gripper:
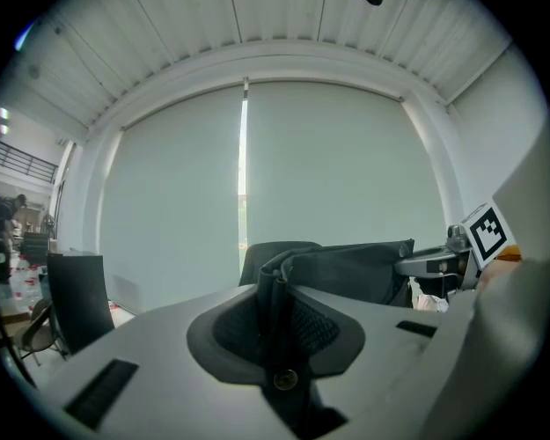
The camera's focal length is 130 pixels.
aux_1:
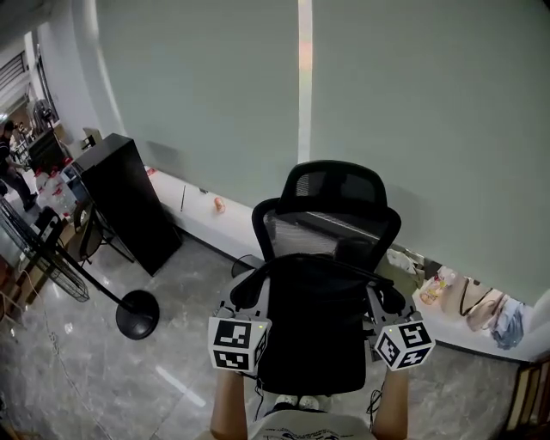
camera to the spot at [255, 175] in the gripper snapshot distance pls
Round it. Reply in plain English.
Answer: 0.85 m or so.
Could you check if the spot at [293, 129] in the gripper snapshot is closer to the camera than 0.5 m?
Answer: No
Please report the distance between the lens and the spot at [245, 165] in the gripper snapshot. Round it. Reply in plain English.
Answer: 0.86 m from the camera.
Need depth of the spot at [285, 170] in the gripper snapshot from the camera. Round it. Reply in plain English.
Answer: 0.85 m or so.
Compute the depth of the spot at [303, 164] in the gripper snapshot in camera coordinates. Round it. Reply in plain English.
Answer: That's 0.86 m.
